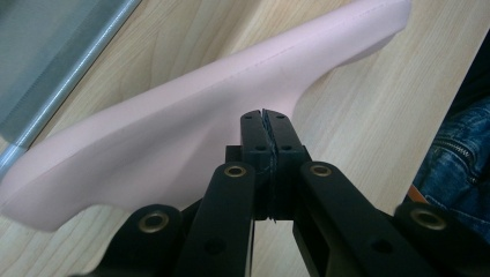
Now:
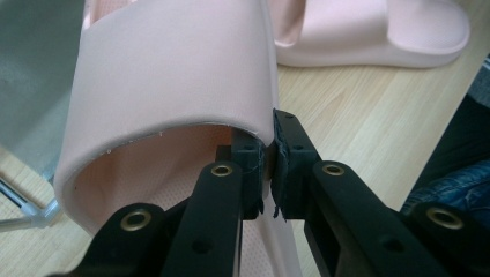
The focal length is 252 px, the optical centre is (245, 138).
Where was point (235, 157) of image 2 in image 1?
on the gripper
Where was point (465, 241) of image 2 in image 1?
on the gripper
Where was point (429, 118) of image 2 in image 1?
[464, 30]
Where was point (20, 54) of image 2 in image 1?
out of view
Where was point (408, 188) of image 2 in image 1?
[442, 113]
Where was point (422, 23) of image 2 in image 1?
out of view
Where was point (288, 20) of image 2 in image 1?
out of view
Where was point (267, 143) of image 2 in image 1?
moved
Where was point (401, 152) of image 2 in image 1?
[433, 72]
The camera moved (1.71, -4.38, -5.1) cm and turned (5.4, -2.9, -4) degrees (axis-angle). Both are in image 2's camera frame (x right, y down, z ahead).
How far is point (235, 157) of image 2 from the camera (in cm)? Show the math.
Match in image 1: it moves with the camera, so can't triangulate
Estimated depth ≈ 8.7 cm
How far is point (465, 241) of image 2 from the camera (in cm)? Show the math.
Match in image 1: it moves with the camera, so can't triangulate
Estimated depth ≈ 5.4 cm
